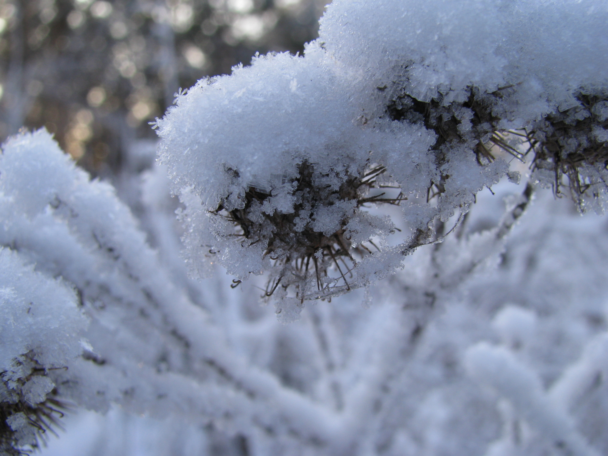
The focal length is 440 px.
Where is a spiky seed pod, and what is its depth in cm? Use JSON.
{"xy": [311, 230], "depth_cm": 5.2}
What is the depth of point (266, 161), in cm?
4.7
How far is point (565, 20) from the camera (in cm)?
5.2
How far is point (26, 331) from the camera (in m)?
0.060
